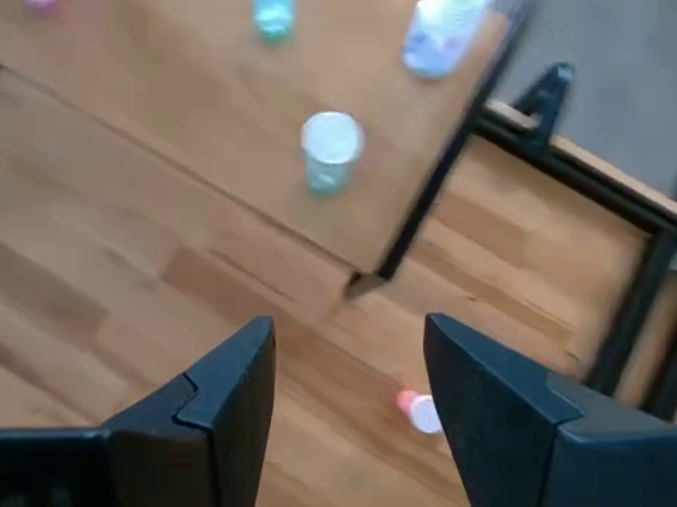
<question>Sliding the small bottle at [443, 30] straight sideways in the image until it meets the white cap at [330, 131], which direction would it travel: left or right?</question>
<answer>left</answer>
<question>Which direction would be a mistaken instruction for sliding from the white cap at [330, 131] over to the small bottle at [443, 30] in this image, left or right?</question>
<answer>left</answer>
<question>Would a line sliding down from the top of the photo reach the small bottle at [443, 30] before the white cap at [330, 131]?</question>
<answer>yes</answer>
